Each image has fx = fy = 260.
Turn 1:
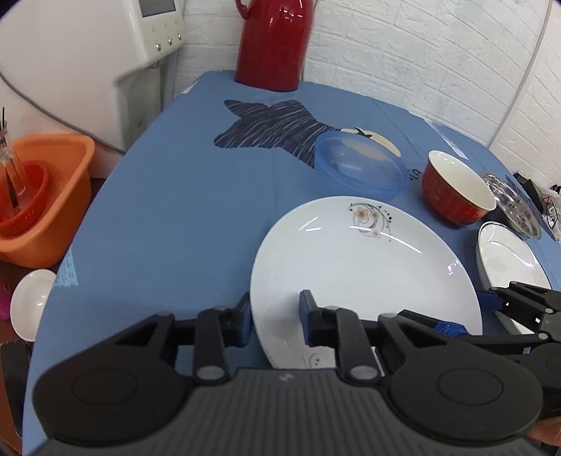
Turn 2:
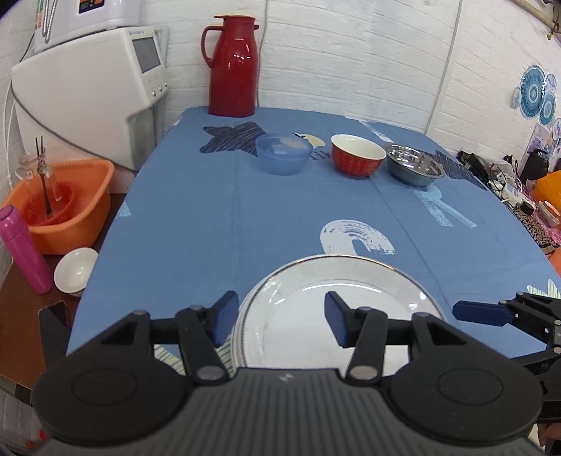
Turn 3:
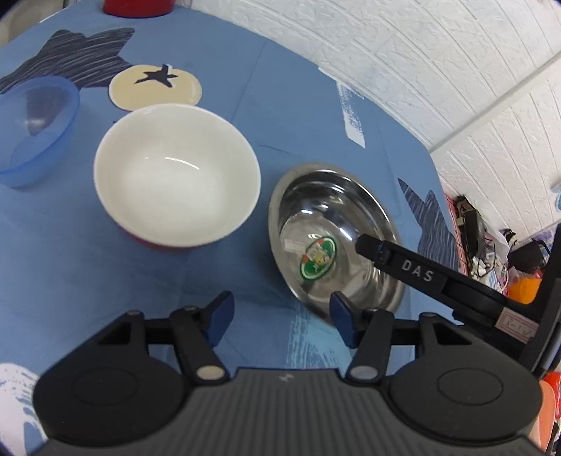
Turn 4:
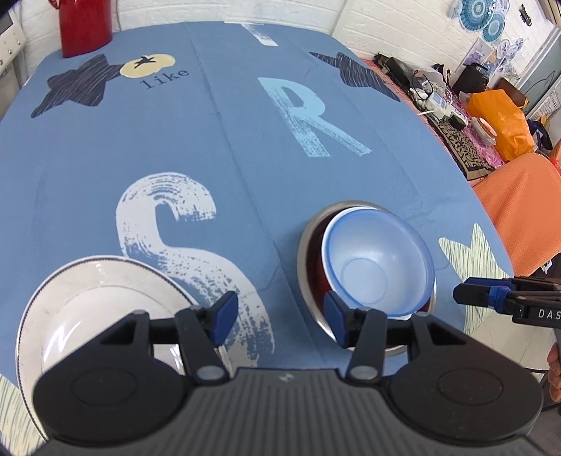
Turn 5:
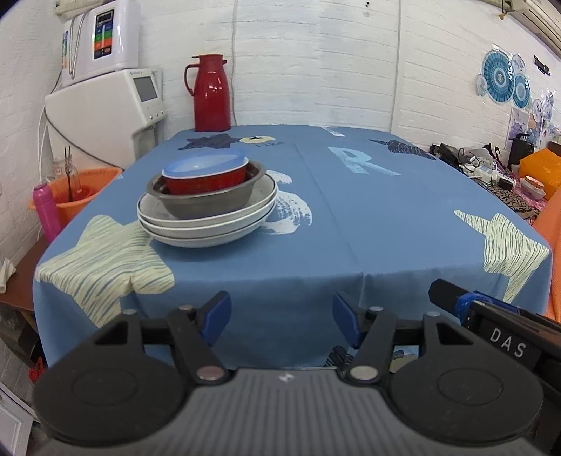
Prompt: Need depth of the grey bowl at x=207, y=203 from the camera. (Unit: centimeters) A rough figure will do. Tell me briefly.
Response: Depth: 26 centimetres.

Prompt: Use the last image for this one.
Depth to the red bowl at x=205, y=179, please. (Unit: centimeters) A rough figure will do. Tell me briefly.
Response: 26 centimetres.

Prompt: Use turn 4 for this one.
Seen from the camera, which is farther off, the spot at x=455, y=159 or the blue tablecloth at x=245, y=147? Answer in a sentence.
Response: The spot at x=455, y=159 is deeper.

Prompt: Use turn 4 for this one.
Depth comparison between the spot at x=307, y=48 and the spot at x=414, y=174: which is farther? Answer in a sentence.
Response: My answer is the spot at x=307, y=48.

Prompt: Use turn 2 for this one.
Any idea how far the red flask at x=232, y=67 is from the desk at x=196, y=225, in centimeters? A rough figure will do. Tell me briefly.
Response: Straight line: 51 centimetres.

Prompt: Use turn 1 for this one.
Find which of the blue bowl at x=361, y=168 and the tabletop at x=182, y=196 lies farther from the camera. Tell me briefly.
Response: Farther: the blue bowl

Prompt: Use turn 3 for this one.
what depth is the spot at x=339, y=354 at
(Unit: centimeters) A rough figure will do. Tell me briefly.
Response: Approximately 22 centimetres.

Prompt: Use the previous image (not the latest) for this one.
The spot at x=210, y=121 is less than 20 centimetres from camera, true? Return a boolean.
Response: False

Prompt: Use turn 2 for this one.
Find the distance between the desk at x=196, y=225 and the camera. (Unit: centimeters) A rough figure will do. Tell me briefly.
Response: Close to 32 centimetres.

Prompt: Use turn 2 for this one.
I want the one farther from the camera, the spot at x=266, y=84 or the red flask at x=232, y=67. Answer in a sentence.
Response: The more distant is the spot at x=266, y=84.

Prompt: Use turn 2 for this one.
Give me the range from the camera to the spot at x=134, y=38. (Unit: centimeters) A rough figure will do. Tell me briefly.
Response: Somewhere near 40 centimetres.

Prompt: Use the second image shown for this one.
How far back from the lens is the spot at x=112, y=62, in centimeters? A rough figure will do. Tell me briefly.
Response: 39 centimetres from the camera.

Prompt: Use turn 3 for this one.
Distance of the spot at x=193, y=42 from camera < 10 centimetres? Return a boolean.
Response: False

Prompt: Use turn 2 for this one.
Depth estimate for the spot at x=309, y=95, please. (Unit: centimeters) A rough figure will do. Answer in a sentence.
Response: It's about 78 centimetres away.

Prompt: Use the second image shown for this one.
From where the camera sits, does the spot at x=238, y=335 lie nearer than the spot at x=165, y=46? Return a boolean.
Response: True

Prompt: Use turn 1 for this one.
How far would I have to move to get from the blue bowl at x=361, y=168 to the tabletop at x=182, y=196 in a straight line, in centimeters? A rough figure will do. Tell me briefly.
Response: ~21 centimetres

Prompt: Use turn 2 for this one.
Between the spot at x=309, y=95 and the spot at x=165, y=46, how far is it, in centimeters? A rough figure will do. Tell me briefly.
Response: Around 49 centimetres.

